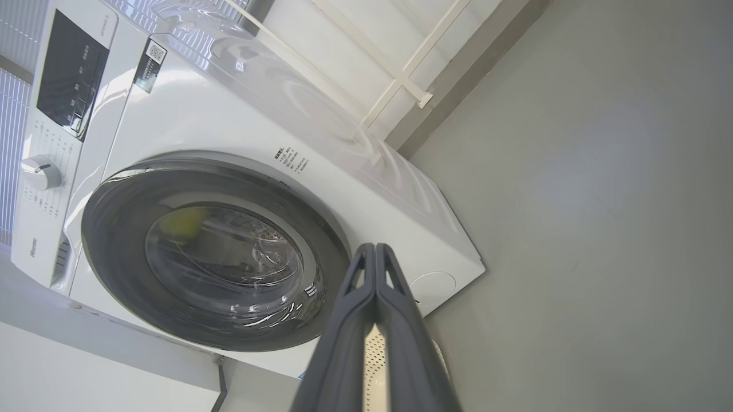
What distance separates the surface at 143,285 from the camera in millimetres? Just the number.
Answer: 509
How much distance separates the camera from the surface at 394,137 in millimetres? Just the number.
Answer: 1165
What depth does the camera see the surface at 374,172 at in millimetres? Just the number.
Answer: 512
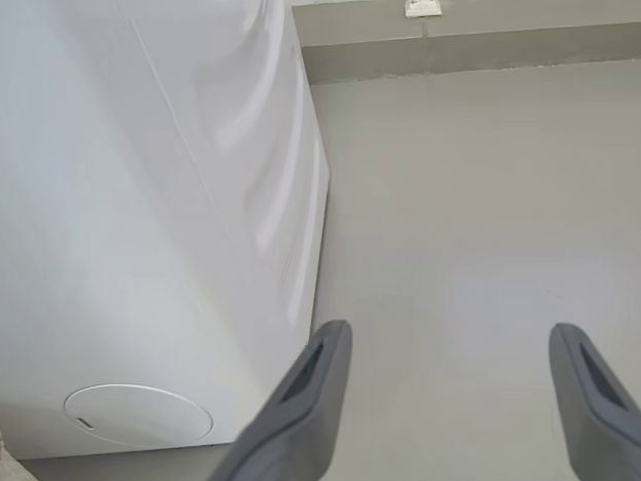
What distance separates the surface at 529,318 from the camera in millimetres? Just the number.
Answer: 473
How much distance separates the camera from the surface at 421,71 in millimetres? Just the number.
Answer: 887
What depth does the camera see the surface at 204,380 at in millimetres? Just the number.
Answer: 366
